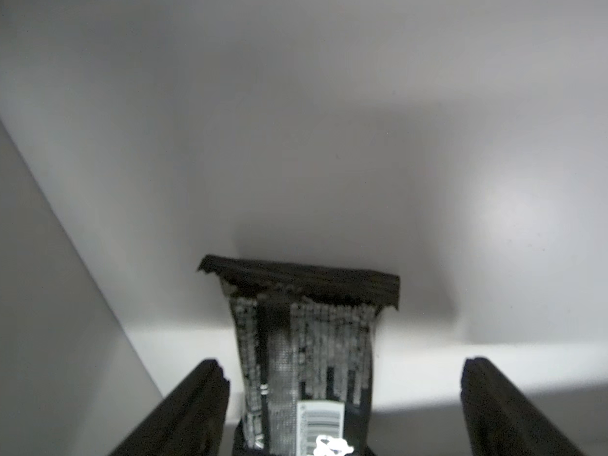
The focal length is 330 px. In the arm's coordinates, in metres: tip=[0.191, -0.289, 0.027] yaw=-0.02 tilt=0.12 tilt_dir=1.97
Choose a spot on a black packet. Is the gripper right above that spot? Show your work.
Black packet: pixel (304, 310)
Going straight down, the gripper lands at: (334, 365)
Error right in the picture ≈ -0.008 m
Error up in the picture ≈ 0.020 m
Picture right, in the arm's axes = (cos(yaw), sin(yaw)) = (cos(-0.02), sin(-0.02)) = (1.000, -0.020)
Picture up, in the arm's axes = (-sin(yaw), cos(yaw)) = (0.020, 1.000)
Move = error right × picture right + error up × picture up = -0.008 × (1.000, -0.020) + 0.020 × (0.020, 1.000) = (-0.008, 0.020) m
New position = tip + move = (0.191, -0.289) + (-0.008, 0.020) = (0.183, -0.269) m
Distance to move = √((-0.008)² + 0.020²) = 0.022 m
Lined up (within 0.02 m)? 0.022 ≥ 0.02, so no
